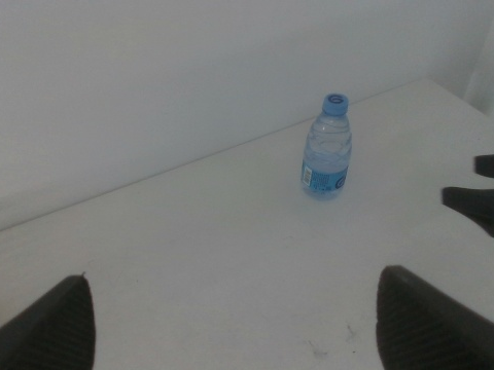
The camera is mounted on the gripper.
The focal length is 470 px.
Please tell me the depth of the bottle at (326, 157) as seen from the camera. 0.638 m or so.
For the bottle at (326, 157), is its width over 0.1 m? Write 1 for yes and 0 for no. 0
